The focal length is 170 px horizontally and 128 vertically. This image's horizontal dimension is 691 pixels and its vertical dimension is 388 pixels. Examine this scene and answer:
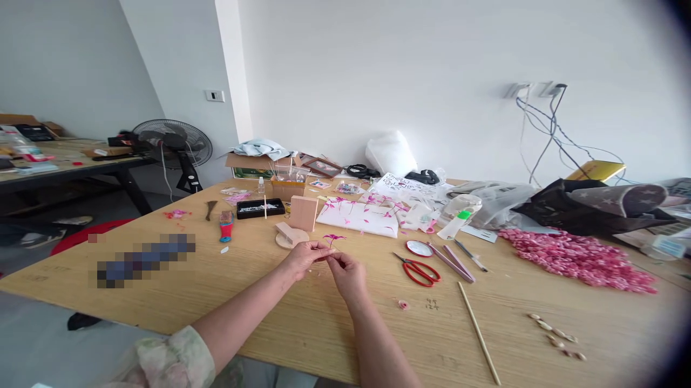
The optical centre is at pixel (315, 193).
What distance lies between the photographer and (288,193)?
26.92 inches

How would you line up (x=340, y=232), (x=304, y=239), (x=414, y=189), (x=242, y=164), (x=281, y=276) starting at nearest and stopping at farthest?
(x=281, y=276) → (x=304, y=239) → (x=340, y=232) → (x=242, y=164) → (x=414, y=189)

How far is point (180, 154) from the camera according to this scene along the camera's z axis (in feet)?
3.435

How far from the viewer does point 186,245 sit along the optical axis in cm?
44.8

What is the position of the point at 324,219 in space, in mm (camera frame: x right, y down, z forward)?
(33, 124, 600)

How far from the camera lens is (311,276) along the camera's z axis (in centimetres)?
39.0

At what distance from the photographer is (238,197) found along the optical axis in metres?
0.721

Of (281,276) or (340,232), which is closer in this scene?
(281,276)

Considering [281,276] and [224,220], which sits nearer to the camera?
[281,276]

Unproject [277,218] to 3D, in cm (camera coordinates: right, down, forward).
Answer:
(-13.3, 11.8, 59.6)

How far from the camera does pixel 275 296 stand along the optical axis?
27.6cm

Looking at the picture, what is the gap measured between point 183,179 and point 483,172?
7.314 feet

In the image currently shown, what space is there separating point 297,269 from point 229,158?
768mm

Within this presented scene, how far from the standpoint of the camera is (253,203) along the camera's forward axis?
0.664 meters

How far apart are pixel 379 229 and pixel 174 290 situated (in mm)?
544

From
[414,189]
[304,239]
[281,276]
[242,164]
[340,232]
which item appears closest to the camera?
[281,276]

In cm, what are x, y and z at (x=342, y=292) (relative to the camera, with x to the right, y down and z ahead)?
(4.7, 22.7, 28.9)

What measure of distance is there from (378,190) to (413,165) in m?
0.488

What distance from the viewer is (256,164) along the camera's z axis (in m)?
0.783

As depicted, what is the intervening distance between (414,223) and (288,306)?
1.688 feet

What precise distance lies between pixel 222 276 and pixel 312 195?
20.97 inches

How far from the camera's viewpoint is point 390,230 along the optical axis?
1.778ft

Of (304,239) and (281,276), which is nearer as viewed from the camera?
(281,276)
